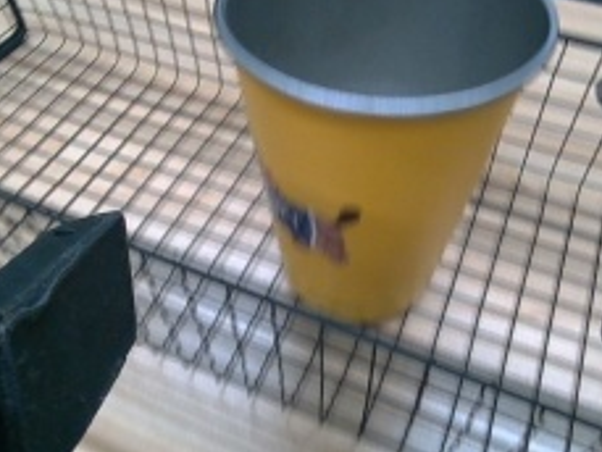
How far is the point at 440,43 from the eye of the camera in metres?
0.184

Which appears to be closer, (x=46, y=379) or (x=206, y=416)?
(x=46, y=379)

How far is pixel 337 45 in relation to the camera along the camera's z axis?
191 mm

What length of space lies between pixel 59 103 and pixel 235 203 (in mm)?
121

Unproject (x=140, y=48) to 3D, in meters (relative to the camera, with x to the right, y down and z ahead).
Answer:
(-0.092, -0.102, 0.329)

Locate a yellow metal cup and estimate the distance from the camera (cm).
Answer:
(382, 132), 12.6 cm

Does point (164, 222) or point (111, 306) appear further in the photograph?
point (164, 222)

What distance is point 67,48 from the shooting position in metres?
0.331

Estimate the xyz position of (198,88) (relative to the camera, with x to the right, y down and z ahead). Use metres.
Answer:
(-0.054, -0.073, 0.304)

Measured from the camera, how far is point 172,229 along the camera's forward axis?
24.6 cm

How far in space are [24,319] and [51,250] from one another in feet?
0.048

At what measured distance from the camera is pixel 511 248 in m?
0.234

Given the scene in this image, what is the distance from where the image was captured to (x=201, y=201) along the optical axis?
25.5 cm

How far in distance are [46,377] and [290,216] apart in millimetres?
110

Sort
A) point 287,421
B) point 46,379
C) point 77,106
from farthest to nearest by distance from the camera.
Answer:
point 77,106
point 287,421
point 46,379

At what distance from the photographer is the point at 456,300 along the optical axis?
0.219 metres

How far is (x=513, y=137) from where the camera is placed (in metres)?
0.274

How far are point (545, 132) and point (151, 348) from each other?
207mm
